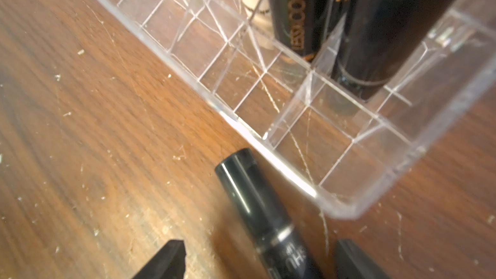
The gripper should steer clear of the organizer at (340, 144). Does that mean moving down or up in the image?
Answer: Down.
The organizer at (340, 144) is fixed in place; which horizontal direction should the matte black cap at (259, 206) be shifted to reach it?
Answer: Right.
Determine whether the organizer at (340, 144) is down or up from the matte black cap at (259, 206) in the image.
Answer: Up.
